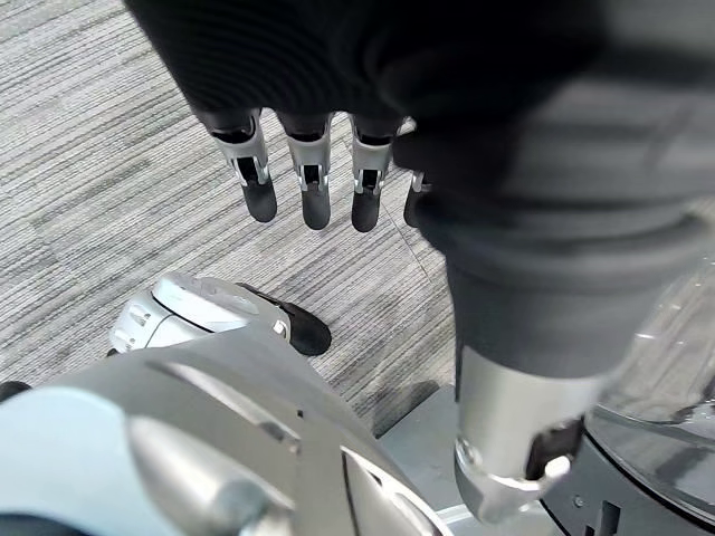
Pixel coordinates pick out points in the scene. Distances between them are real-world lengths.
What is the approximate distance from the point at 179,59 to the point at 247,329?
5.80 inches

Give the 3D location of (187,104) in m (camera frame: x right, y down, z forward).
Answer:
(-0.251, -0.262, 0.495)

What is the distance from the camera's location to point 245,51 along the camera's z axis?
62 millimetres

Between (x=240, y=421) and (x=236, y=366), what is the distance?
0.04 meters

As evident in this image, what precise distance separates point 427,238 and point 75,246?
553 millimetres

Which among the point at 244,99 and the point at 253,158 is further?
the point at 253,158

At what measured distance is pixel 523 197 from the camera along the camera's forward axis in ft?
0.16

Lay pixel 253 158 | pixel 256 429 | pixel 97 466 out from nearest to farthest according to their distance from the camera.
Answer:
pixel 97 466, pixel 256 429, pixel 253 158

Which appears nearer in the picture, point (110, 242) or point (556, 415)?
point (556, 415)

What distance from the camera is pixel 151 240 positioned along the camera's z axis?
0.48m

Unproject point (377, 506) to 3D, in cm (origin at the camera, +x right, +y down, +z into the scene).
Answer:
(0.4, 6.8, 11.0)

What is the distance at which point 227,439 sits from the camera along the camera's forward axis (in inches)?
3.62

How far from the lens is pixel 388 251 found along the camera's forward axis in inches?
23.08

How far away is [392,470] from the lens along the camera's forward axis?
13.5 centimetres

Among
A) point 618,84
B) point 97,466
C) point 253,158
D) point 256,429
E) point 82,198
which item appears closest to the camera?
point 618,84

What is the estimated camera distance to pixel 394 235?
1.934 feet

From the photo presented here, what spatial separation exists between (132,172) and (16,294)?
0.688 feet

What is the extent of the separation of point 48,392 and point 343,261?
487mm

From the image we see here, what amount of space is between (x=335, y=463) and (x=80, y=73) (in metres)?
0.61

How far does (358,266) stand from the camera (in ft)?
1.87

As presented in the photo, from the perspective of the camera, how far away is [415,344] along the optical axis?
0.60 m

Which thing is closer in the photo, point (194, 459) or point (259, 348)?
point (194, 459)

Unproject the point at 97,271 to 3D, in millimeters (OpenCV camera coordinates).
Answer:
(-354, -23, 465)
